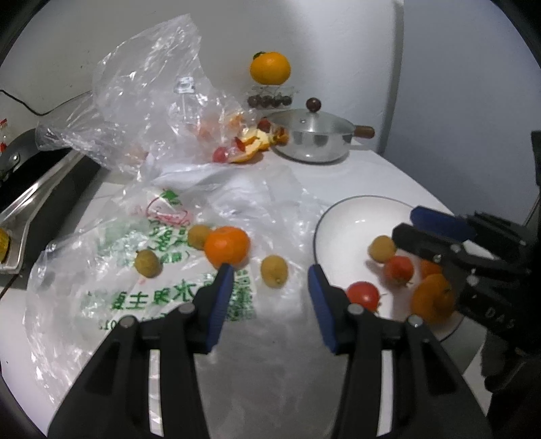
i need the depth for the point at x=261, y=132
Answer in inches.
16.5 inches
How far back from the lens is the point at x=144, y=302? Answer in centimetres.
14.8 centimetres
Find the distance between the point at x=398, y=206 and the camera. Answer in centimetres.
21.3 centimetres
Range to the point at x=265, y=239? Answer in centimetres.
19.7 centimetres
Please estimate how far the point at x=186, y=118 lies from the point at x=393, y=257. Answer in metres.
0.306 metres
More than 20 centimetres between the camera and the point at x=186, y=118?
yep
